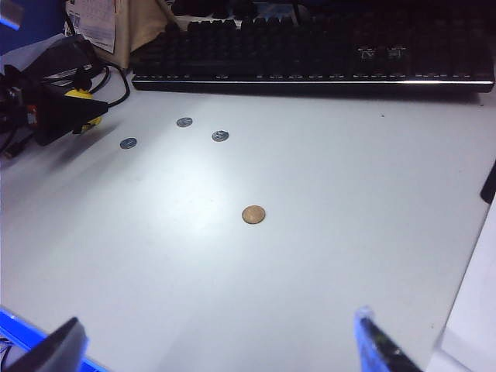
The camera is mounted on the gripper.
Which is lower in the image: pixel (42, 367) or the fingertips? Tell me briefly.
Pixel (42, 367) is lower in the image.
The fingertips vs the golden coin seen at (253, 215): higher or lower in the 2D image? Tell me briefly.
In the 2D image, the fingertips appear lower than the golden coin seen at (253, 215).
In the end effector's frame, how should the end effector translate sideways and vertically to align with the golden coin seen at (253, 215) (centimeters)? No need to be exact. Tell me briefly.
Move the gripper 1 cm right and 10 cm down.
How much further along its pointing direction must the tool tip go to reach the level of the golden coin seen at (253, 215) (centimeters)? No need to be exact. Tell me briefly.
Still 18 cm.
